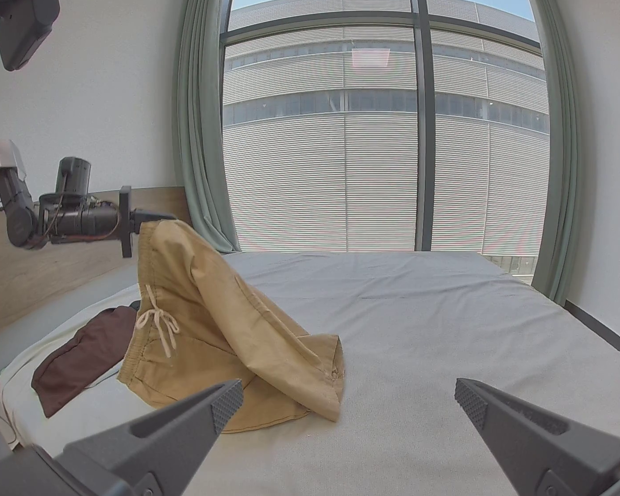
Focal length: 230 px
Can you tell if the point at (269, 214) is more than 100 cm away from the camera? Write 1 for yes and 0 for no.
1
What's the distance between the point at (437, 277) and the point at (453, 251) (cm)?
approximately 53.7 cm
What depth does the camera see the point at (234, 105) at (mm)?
approximately 1504 mm
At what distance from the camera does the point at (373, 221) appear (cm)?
approximately 151.2 cm
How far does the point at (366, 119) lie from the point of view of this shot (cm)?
approximately 138.7 cm
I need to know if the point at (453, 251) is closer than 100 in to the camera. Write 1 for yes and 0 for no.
1
